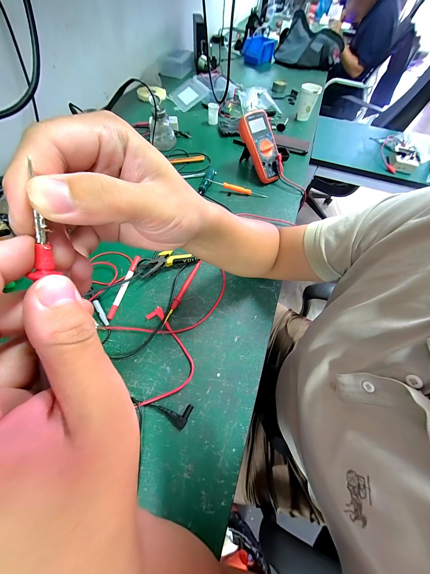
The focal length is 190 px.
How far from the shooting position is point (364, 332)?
0.224 meters

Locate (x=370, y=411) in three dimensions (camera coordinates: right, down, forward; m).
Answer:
(0.158, 0.127, 0.196)

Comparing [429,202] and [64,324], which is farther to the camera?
[429,202]

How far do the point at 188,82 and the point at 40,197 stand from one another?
3.565ft

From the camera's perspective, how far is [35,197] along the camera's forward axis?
0.077m

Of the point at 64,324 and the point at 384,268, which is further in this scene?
the point at 384,268

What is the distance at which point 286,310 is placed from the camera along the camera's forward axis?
0.601m

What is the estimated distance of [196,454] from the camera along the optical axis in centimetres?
26.3

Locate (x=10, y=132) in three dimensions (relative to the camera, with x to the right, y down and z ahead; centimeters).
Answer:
(-56.3, -42.5, 52.9)

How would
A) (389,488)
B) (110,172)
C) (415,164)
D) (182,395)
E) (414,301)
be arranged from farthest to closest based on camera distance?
1. (415,164)
2. (182,395)
3. (414,301)
4. (389,488)
5. (110,172)

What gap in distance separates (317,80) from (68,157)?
1682mm

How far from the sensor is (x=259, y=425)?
17.81 inches

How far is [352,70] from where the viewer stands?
144.3 cm

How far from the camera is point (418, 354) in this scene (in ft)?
0.571

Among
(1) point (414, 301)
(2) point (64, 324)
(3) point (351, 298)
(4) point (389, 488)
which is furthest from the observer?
(3) point (351, 298)

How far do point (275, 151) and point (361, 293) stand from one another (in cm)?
49.3

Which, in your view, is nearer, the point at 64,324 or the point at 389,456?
the point at 64,324

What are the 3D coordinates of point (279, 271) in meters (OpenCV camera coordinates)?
(0.115, -0.027, 0.342)

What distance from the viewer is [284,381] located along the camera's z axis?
412 millimetres

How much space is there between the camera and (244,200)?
52.4cm

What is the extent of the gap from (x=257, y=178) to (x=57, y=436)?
65.6 cm

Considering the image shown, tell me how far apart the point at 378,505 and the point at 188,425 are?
0.212 metres

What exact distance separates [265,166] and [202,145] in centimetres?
24.8
